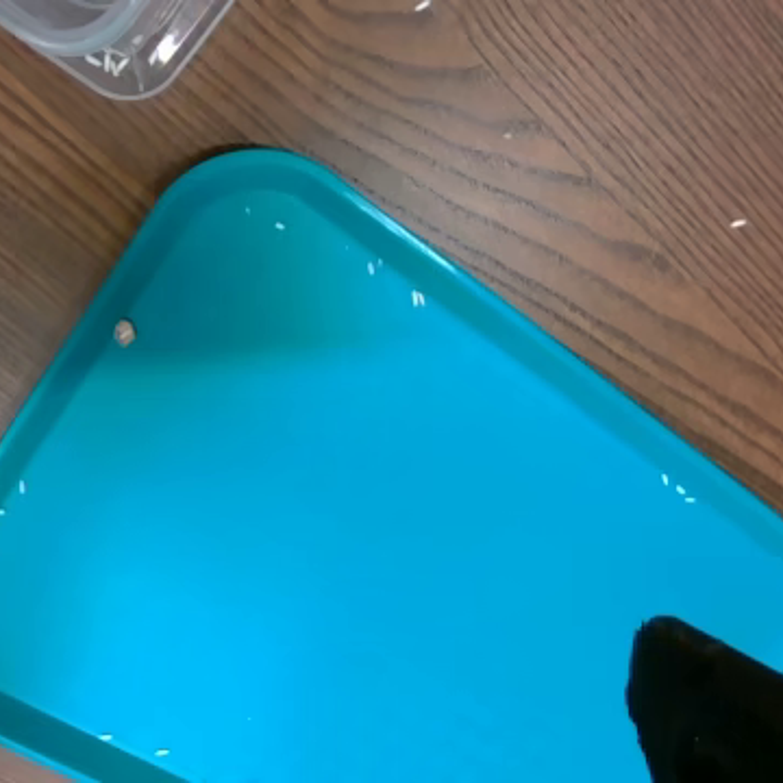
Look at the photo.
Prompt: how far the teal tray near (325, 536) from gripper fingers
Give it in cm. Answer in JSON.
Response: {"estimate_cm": 23.5}

